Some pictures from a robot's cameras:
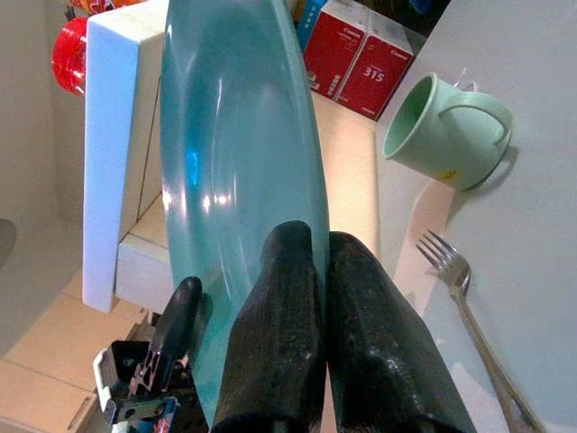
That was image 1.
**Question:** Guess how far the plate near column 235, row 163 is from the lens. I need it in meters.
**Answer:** About 0.179 metres.

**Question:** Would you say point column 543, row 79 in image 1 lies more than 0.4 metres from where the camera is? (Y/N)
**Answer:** N.

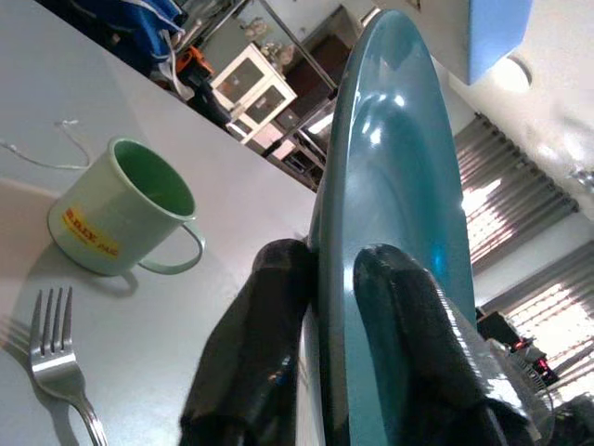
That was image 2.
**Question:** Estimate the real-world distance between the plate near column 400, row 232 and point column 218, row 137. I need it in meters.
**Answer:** About 0.724 metres.

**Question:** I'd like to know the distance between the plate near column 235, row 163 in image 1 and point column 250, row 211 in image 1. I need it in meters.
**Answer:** About 0.026 metres.

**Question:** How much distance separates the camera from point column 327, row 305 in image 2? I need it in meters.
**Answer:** About 0.073 metres.

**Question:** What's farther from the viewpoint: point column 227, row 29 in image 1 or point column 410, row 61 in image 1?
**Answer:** Point column 410, row 61 in image 1.

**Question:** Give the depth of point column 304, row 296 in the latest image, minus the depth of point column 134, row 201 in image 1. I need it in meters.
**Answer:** -0.279 metres.

